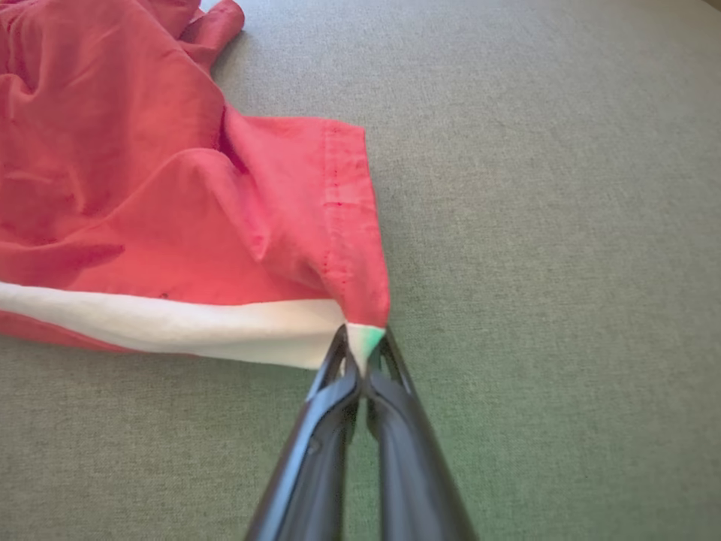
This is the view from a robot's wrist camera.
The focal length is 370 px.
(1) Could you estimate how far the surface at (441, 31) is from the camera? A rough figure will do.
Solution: 32 centimetres.
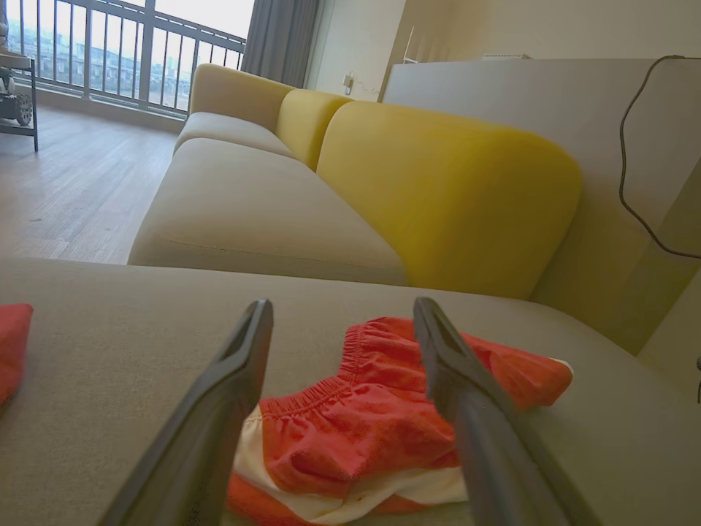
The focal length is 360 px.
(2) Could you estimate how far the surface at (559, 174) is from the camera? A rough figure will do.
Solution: 78 centimetres.
